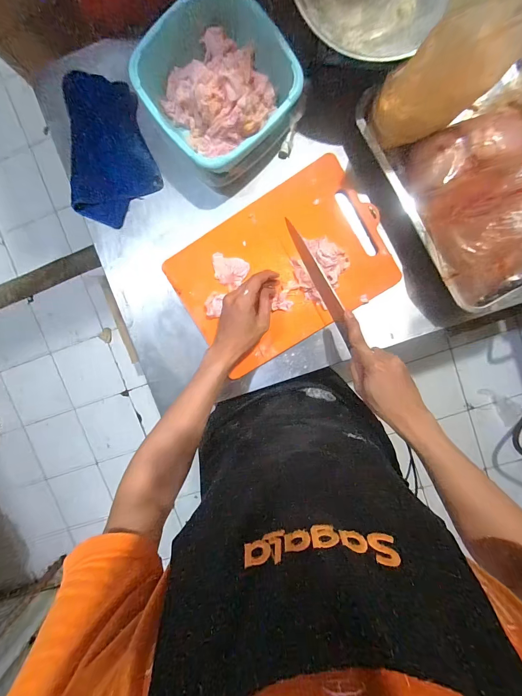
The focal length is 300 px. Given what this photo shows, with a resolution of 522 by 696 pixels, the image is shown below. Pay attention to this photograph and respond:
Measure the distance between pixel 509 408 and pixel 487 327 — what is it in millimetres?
396

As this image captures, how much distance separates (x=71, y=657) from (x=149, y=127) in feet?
2.186

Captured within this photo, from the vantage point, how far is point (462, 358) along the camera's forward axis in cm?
134.0

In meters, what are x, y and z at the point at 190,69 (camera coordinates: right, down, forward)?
(-0.105, -0.417, 0.444)

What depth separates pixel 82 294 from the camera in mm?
1384

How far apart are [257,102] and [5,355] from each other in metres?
1.670

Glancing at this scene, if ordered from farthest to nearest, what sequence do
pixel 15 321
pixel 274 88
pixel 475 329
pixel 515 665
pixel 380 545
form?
pixel 15 321 → pixel 475 329 → pixel 274 88 → pixel 380 545 → pixel 515 665

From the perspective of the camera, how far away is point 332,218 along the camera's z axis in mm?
508

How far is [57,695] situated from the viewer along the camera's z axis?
180 millimetres

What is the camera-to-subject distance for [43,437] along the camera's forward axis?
5.065ft

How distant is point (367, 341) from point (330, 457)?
0.241 metres

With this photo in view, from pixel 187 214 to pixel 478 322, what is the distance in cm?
134.0

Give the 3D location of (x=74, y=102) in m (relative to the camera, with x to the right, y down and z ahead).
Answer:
(-0.312, -0.410, 0.497)

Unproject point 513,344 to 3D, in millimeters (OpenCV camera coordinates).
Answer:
(1122, -18, 1322)

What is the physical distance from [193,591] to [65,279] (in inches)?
62.03

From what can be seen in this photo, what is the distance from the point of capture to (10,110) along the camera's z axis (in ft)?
4.363

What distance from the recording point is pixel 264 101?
18.48 inches

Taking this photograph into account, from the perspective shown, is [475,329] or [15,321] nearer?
[475,329]

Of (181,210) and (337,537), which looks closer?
(337,537)

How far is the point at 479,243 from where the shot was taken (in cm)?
40.9

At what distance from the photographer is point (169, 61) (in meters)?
0.452

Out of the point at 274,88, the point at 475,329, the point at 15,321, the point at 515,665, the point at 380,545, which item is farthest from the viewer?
the point at 15,321

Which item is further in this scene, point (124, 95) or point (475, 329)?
point (475, 329)
